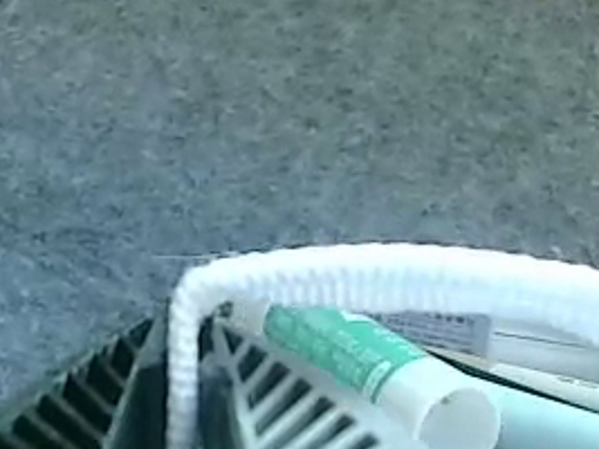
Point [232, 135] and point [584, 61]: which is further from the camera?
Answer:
Point [584, 61].
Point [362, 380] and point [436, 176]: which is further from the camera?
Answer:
Point [436, 176].
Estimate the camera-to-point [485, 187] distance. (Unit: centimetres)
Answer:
36.0 cm.
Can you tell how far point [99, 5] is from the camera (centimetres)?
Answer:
36.7 cm.
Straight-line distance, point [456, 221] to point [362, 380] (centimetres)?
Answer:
22.9 cm.
